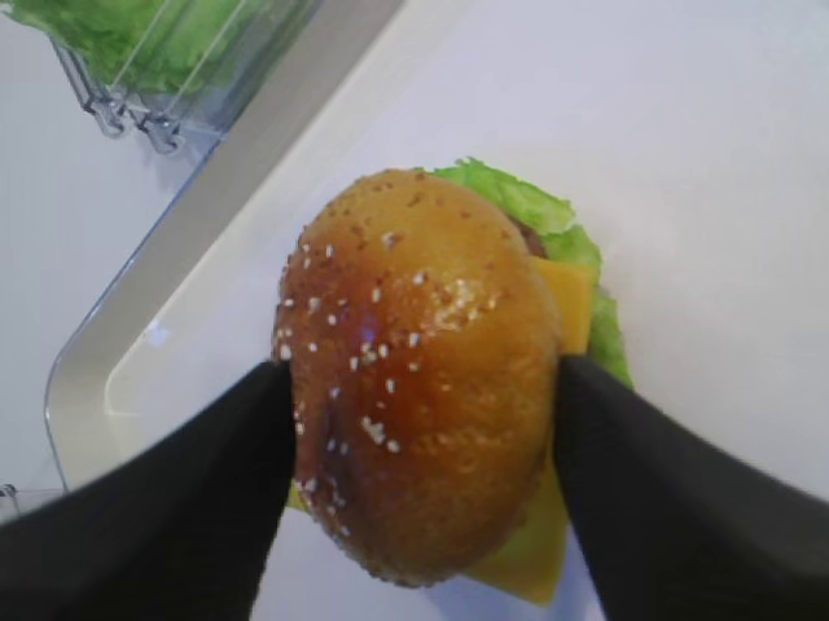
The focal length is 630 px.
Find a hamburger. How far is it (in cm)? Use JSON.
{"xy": [419, 375], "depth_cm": 10.8}
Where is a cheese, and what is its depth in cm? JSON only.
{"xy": [539, 544], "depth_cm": 14.7}
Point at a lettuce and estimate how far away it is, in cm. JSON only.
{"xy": [552, 221], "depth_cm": 17.3}
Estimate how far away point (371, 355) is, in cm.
11.2
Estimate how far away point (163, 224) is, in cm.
28.3
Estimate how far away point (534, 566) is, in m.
0.147
